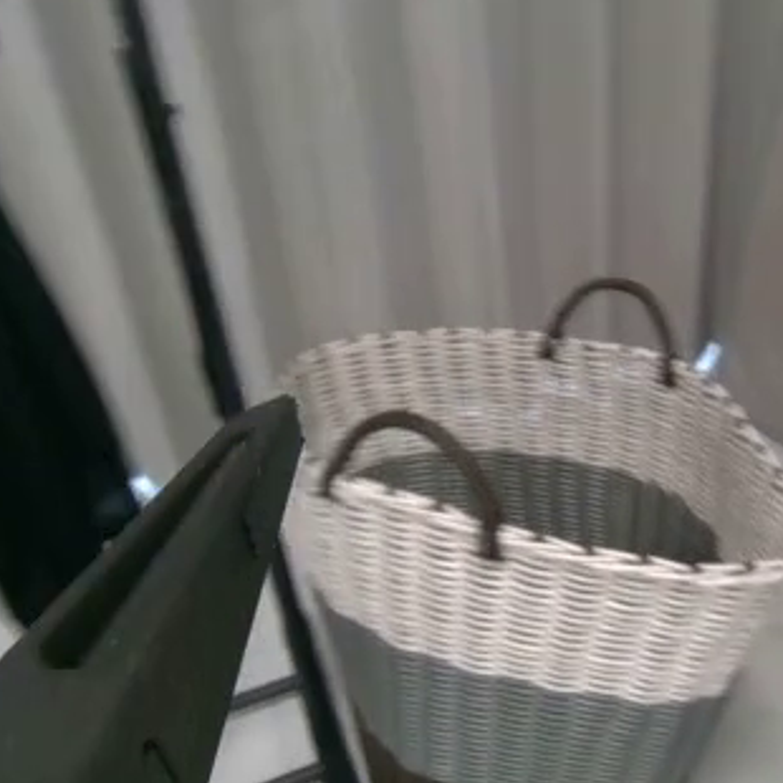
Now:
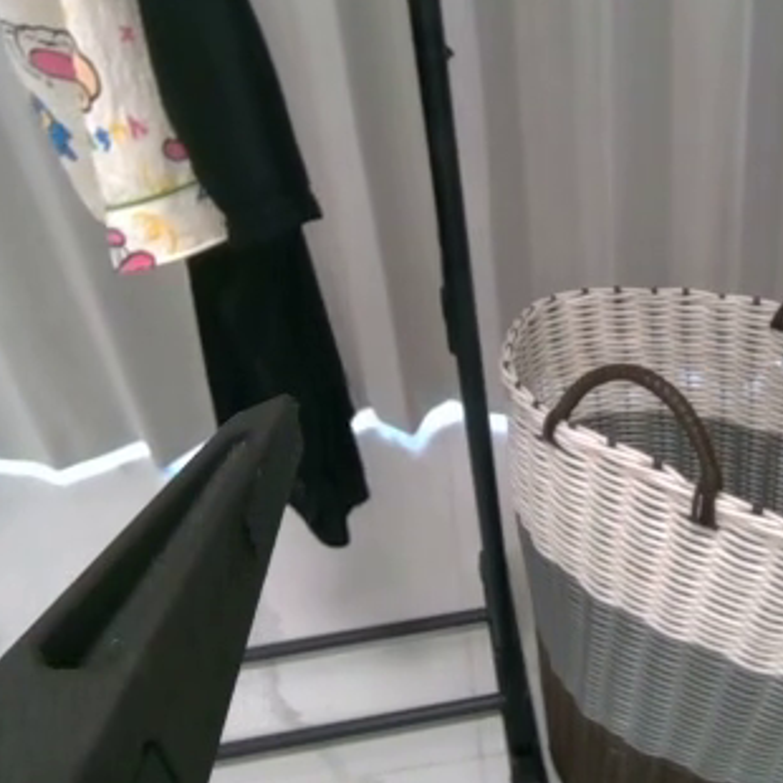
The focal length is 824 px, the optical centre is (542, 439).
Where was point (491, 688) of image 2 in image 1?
[308, 759]
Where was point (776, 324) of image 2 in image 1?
[542, 353]
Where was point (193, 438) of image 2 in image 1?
out of view
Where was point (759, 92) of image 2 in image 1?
[503, 131]
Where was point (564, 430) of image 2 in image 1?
[340, 484]
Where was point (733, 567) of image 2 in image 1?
[525, 595]
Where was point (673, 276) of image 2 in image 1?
[445, 313]
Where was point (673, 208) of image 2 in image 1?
[436, 247]
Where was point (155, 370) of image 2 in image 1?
out of view
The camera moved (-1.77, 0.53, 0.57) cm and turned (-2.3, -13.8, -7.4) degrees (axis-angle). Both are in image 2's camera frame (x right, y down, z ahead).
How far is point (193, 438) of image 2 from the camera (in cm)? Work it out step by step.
Same point in image 1: out of view, so can't triangulate
Depth ≈ 144.2 cm
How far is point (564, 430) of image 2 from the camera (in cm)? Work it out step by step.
Same point in image 1: (340, 484)
Lens distortion: small
Without the rotation = (340, 484) rotated by (2.3, 13.8, 7.4) degrees = (540, 437)
Parallax in x = 540 − 564 = -24 px
Pixels from centre = 540 − 542 = -2 px
Depth = (focal length × move right − pixels from centre × move ahead) ÷ parallax = (824 × (-1.77) − (-2) × 0.57) ÷ (-24) = (-1458.48 − (-1.14)) ÷ (-24) = -1457.34 ÷ (-24) = 60.7 cm
